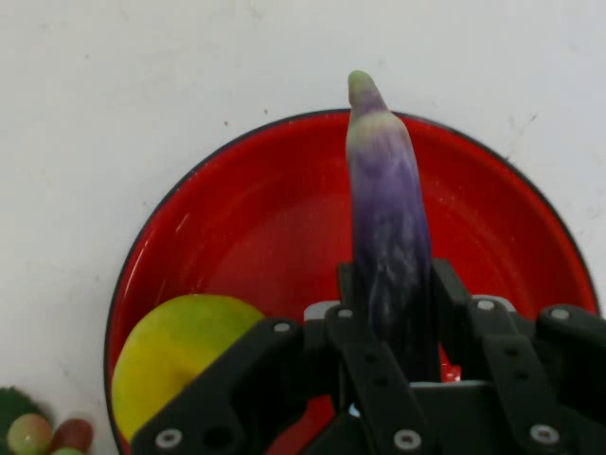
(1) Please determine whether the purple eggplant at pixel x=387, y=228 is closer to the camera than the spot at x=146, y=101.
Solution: yes
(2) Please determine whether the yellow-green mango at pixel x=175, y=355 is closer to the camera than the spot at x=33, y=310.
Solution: yes
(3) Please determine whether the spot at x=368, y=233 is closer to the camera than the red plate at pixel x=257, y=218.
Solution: yes
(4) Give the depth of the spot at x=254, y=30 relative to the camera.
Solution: 14.3 inches
